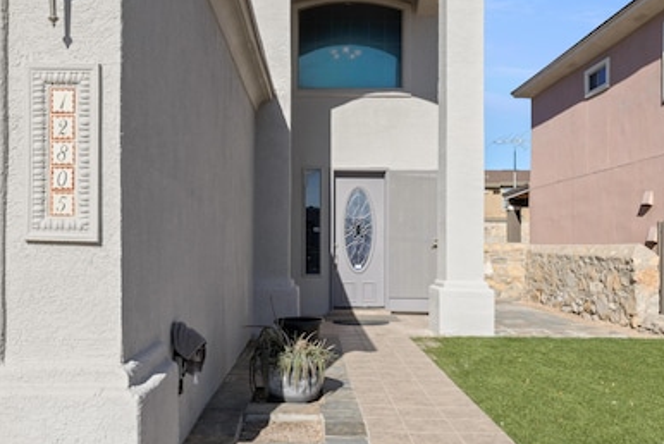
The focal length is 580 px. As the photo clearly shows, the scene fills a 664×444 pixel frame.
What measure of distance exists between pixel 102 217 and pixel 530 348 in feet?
22.4

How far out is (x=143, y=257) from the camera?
2.94m

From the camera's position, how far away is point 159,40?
325cm

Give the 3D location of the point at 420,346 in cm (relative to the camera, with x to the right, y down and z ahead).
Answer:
(119, 170, 791)

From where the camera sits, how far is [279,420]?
440cm

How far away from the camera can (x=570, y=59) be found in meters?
14.7

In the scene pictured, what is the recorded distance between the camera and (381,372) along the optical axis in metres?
6.30

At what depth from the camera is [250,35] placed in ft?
20.6

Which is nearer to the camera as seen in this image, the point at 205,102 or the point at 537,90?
the point at 205,102

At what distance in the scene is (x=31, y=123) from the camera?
8.43 ft

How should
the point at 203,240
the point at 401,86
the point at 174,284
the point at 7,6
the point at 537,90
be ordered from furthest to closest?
the point at 537,90 → the point at 401,86 → the point at 203,240 → the point at 174,284 → the point at 7,6

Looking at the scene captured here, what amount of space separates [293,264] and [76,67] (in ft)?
26.9

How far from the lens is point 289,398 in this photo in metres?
4.79

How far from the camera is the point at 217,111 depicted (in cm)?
543

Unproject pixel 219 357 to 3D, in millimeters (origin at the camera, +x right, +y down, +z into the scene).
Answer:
(-1079, 1290, 5411)

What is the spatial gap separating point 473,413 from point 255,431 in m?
1.87

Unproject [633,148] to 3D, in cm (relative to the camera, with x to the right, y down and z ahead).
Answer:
(610, -146, 1241)

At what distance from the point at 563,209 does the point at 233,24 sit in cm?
1197

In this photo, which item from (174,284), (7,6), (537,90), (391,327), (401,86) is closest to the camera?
(7,6)

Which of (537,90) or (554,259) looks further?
(537,90)

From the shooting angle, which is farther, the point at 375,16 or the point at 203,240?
the point at 375,16

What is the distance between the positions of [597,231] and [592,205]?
25.4 inches

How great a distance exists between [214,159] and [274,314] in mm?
4102
